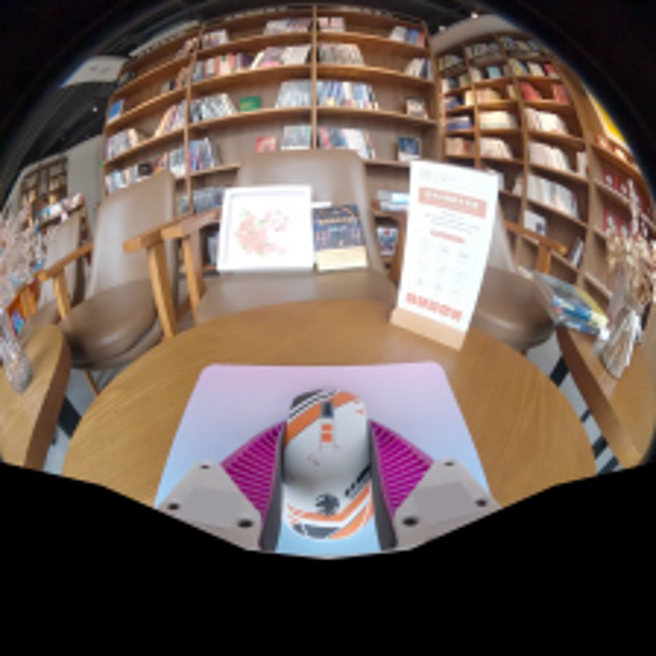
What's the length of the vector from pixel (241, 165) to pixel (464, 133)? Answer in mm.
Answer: Approximately 2876 mm
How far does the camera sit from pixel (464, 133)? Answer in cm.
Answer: Approximately 200.8 cm
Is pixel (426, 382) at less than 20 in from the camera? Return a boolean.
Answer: True
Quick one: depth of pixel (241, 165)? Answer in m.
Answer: Approximately 0.733 m
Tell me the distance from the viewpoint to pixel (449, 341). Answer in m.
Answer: Approximately 0.294 m
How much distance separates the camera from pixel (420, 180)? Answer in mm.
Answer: Approximately 236 mm
